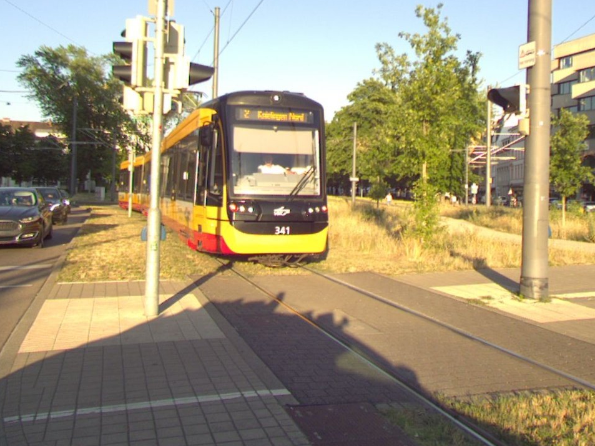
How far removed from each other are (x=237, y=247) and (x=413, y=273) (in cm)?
324

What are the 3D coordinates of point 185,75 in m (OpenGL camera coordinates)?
(-1.31, 1.67, -7.18)

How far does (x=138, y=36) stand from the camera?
282 inches

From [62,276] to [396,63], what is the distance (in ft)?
26.6

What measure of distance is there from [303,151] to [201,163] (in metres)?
2.17

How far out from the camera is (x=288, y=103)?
11.8 meters

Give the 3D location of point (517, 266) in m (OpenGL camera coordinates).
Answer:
(4.28, -0.82, -12.06)

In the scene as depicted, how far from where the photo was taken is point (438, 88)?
42.3 feet

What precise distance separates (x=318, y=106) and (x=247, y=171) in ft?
7.49

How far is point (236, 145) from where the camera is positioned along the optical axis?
1162cm

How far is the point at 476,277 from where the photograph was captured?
35.7 feet

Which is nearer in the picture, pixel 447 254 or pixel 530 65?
pixel 530 65

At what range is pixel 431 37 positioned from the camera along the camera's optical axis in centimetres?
1394

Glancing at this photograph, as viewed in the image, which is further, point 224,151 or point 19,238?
point 19,238

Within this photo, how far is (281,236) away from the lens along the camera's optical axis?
11.2m

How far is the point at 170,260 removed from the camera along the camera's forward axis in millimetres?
13310

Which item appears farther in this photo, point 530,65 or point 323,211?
point 323,211

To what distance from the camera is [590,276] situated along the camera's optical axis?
1089cm

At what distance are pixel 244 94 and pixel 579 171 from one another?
56.0ft

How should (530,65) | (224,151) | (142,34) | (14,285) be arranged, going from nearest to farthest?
(142,34), (530,65), (14,285), (224,151)

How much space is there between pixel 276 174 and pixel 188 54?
18.5 ft

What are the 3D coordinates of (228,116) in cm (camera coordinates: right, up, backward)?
(-127, 194, -1153)

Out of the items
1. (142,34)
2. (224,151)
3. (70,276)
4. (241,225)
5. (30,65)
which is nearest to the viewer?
(142,34)
